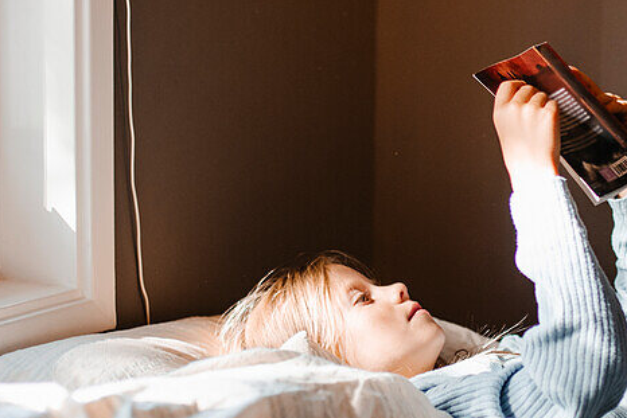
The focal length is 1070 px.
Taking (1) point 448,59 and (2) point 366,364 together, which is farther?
(1) point 448,59

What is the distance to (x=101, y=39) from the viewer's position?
1.65 metres

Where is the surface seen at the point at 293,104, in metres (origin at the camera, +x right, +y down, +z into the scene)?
(-0.04, -0.20, 2.11)

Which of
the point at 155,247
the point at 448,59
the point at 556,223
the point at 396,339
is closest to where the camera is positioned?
the point at 556,223

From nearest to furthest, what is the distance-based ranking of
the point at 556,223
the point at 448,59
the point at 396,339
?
the point at 556,223
the point at 396,339
the point at 448,59

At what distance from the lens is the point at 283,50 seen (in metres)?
2.07

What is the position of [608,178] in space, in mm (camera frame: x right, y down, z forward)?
(385, -41, 1367)

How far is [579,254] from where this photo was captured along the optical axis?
121 centimetres

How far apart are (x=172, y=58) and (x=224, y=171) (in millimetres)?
237

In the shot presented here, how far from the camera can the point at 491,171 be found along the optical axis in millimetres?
2255

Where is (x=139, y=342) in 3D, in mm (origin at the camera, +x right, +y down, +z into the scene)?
(-232, 180, 1493)

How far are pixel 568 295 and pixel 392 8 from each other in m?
1.26

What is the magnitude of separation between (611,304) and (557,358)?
0.09m

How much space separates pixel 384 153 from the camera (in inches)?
93.8

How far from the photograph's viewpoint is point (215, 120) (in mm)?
1917

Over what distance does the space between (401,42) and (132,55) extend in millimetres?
779

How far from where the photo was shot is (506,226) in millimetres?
2255

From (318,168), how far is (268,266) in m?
0.25

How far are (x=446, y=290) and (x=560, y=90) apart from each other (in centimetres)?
103

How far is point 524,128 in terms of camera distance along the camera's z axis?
52.2 inches

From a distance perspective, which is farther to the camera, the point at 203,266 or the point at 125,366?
the point at 203,266

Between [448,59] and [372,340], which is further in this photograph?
[448,59]

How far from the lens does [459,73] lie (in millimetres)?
2265
